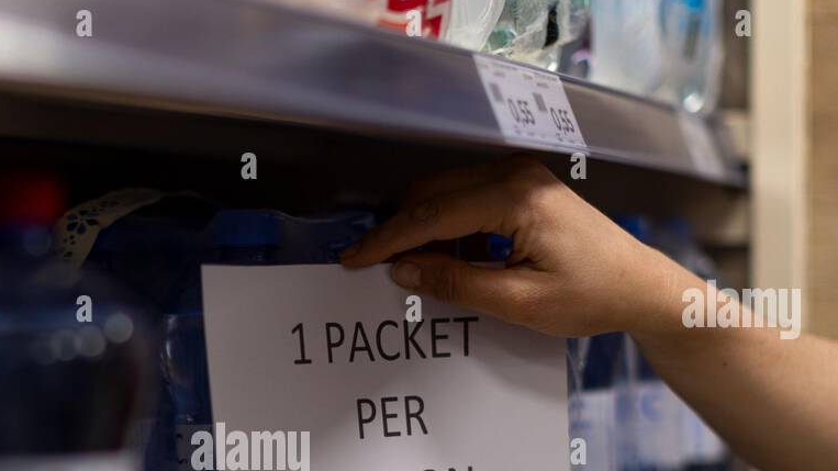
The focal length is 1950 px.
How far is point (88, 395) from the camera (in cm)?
81.1
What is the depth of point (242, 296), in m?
0.828
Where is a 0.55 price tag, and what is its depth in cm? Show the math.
Position in the image: (529, 104)
Edge pixels: (473, 57), (584, 147)
Size in pixels = √((584 − 473)² + (147 − 57)²) = 143 px
Real size ≈ 6.2 cm
Depth = focal length × real size ÷ size in pixels = 1950 × 6.2 ÷ 143 = 84.5 cm
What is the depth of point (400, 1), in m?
0.861
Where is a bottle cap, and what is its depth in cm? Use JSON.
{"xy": [17, 200], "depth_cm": 79.0}
